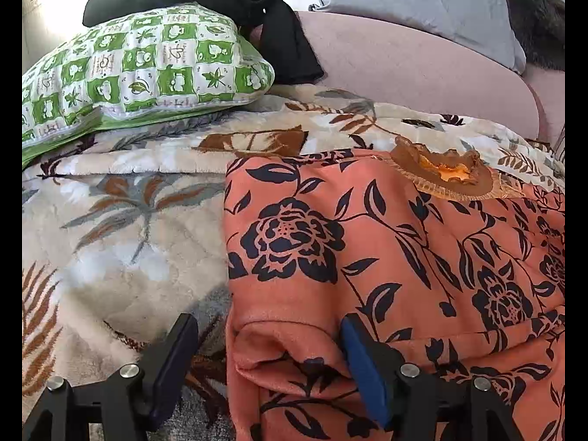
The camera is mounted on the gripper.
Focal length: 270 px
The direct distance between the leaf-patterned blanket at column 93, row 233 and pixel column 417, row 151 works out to 35.2 cm.
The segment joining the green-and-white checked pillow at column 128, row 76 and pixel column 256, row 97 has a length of 17.1 cm.
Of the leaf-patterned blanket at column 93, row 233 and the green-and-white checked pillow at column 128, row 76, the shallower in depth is the leaf-patterned blanket.
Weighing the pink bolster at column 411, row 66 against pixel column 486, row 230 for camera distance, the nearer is pixel column 486, row 230.
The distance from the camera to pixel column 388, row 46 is 40.8 cm.
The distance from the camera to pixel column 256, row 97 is 33.1 cm.
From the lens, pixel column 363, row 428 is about 9.0 cm away.
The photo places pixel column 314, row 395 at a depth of 10.0 cm.
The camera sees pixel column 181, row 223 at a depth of 20.2 cm.
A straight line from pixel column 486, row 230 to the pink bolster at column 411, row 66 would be 37.6 cm long.
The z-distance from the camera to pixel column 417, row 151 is 29.1 cm.
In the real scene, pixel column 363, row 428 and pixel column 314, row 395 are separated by 2.9 cm, point to point.
